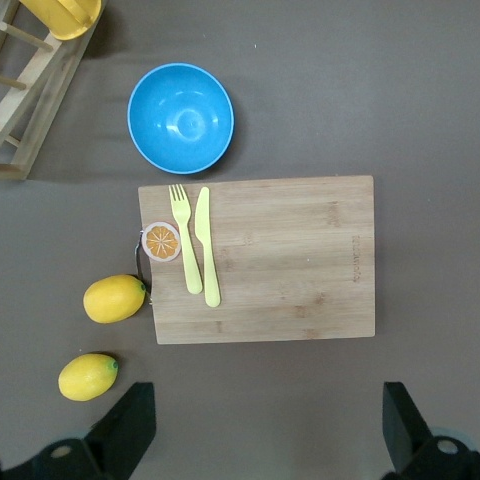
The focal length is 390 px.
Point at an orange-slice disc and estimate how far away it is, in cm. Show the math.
Position in the image: (161, 237)
Endpoints: (161, 222), (161, 261)
Apparent size = 261 - 222 = 39 px
Real size ≈ 5.6 cm
Distance from the camera = focal length · real size / apparent size = 390 · 5.6 / 39 = 56.0 cm
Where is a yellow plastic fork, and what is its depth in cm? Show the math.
Position in the image: (181, 207)
Endpoints: (176, 184), (197, 293)
Apparent size = √((197 - 176)² + (293 - 184)²) = 111 px
Real size ≈ 15.9 cm
Distance from the camera = focal length · real size / apparent size = 390 · 15.9 / 111 = 55.9 cm
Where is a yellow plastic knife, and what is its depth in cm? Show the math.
Position in the image: (203, 219)
Endpoints: (200, 191), (212, 306)
Apparent size = √((212 - 200)² + (306 - 191)²) = 116 px
Real size ≈ 16.7 cm
Distance from the camera = focal length · real size / apparent size = 390 · 16.7 / 116 = 56.1 cm
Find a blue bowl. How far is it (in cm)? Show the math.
Position in the image: (181, 110)
Endpoints: (180, 63), (180, 173)
Apparent size = 173 - 63 = 110 px
Real size ≈ 13.5 cm
Distance from the camera = focal length · real size / apparent size = 390 · 13.5 / 110 = 47.9 cm
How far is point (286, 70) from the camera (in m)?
0.524
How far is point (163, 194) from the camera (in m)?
0.543
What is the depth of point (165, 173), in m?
0.550
